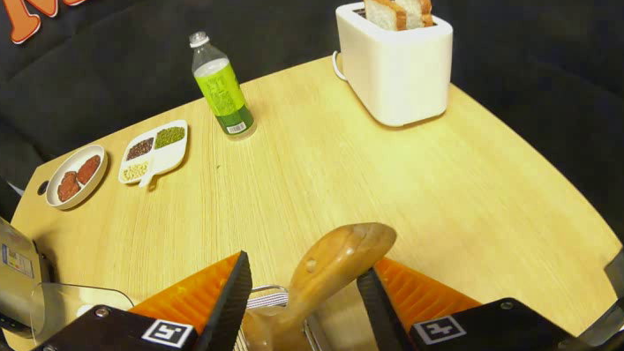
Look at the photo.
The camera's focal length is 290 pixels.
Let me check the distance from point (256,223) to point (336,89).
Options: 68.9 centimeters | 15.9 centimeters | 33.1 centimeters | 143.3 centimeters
33.1 centimeters
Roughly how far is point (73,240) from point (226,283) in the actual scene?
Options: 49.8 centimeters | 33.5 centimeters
49.8 centimeters
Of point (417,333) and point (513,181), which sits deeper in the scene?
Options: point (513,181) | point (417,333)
point (513,181)
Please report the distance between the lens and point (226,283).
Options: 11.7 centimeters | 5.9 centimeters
11.7 centimeters
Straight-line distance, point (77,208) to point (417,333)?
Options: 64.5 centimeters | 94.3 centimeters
64.5 centimeters
